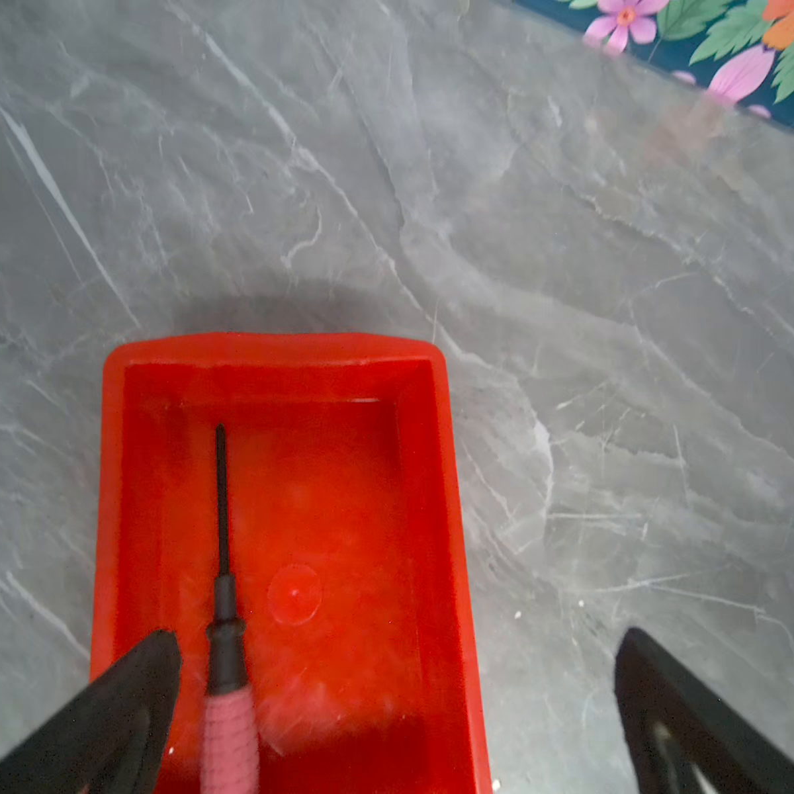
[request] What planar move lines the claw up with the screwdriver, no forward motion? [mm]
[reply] left 69, down 103
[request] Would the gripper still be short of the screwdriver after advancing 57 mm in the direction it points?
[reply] nope
